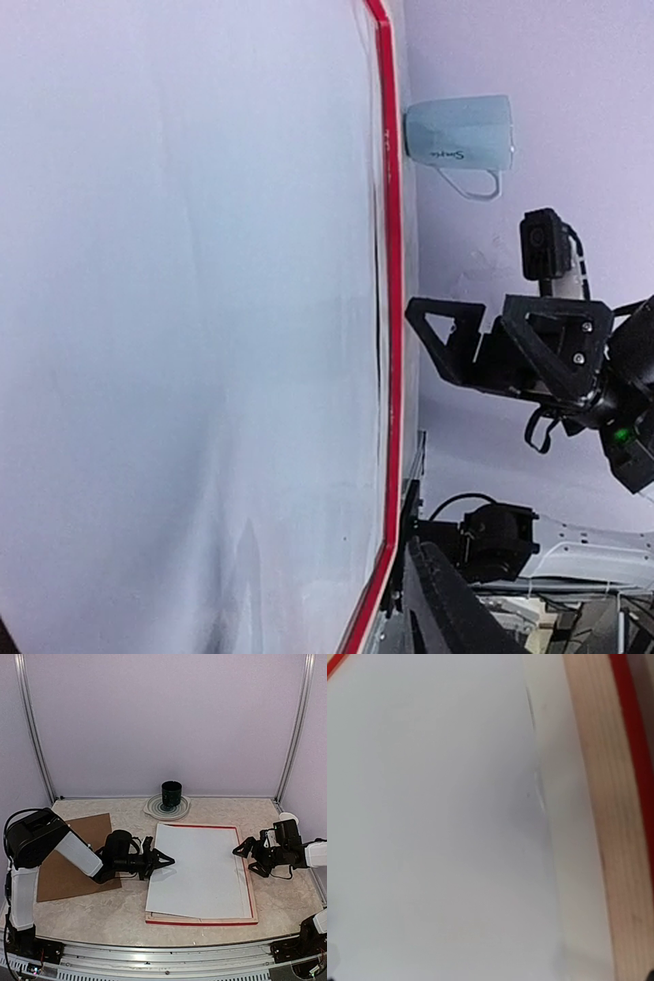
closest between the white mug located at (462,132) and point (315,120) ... point (315,120)
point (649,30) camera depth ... 0.480m
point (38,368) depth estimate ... 0.071m
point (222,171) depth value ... 0.125m
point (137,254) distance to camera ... 0.094m
